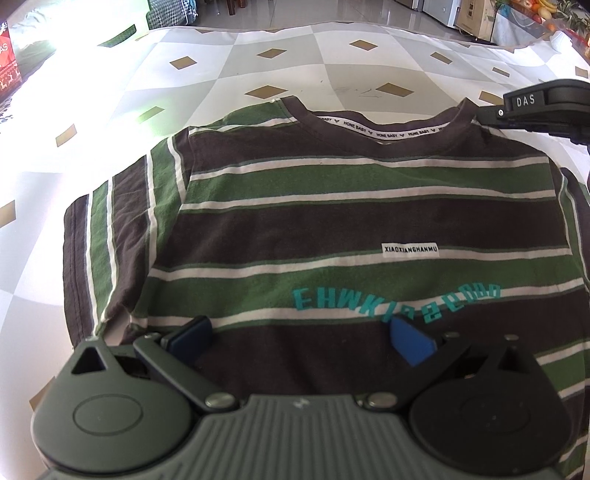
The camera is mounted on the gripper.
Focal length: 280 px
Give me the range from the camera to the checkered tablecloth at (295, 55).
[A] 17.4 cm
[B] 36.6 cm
[B] 36.6 cm
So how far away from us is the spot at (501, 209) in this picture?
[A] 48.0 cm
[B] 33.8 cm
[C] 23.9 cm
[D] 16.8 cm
[D] 16.8 cm
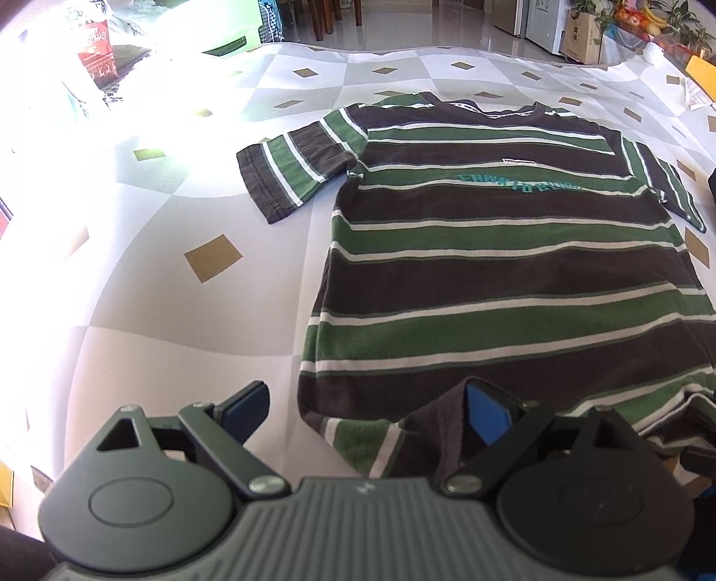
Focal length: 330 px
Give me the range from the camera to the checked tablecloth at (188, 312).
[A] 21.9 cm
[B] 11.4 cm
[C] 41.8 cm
[A] 21.9 cm
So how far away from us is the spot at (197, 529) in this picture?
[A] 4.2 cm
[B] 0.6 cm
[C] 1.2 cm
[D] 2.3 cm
[A] 4.2 cm
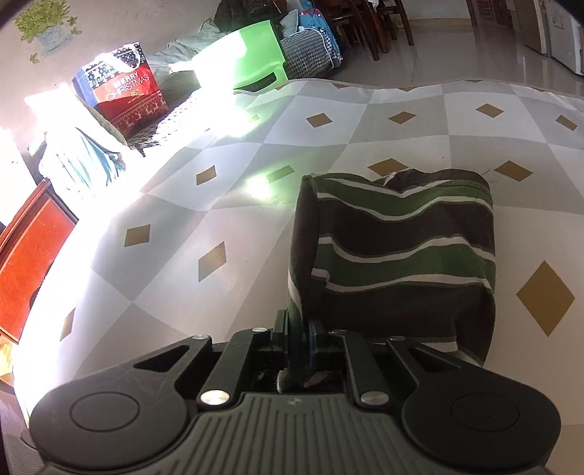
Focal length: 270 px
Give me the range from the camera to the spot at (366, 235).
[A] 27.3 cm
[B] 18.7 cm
[B] 18.7 cm
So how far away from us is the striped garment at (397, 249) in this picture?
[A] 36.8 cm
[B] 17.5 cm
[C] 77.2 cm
[B] 17.5 cm
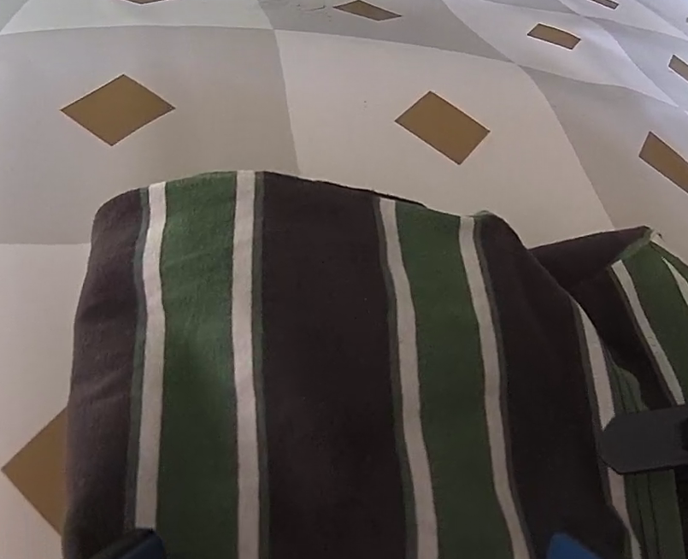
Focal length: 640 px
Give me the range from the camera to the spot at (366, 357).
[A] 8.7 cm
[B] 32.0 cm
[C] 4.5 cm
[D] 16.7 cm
[D] 16.7 cm
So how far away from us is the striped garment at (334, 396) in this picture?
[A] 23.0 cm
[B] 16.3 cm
[B] 16.3 cm
